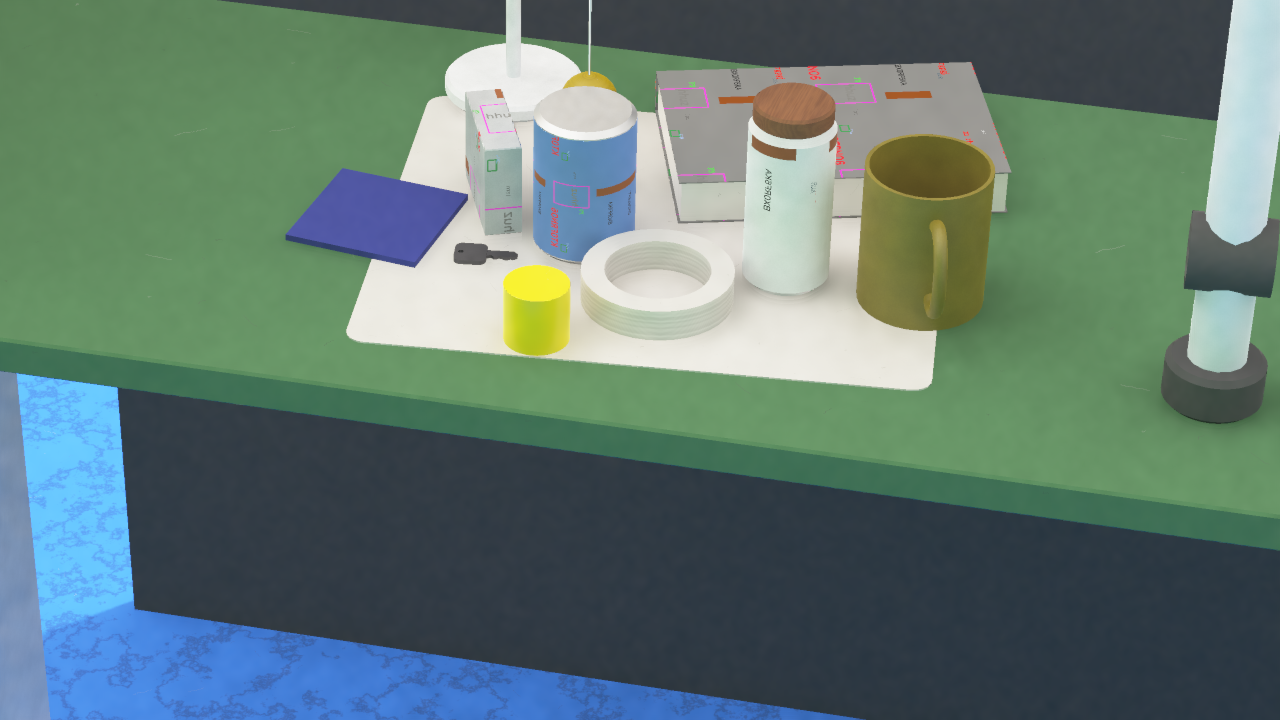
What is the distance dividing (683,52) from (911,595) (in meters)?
0.624

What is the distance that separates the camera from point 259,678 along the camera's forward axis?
11.365 feet

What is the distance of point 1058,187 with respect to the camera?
100.38 inches

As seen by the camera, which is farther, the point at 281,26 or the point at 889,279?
the point at 281,26

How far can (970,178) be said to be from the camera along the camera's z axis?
2395mm

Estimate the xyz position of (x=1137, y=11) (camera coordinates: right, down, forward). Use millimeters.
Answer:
(431, -302, 2936)

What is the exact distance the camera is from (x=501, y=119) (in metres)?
2.469

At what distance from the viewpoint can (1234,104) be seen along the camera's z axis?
219.0 centimetres

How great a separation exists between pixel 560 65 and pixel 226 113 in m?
0.263

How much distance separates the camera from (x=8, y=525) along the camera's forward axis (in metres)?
3.073

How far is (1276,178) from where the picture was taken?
2.568 m

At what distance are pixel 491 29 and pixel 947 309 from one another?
832mm

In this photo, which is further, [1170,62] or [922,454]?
[1170,62]

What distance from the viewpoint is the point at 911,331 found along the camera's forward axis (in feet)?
7.807

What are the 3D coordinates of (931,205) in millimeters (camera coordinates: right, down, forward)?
(200, -106, 2323)

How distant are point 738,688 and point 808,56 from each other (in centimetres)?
73.6

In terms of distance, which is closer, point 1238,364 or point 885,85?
point 1238,364
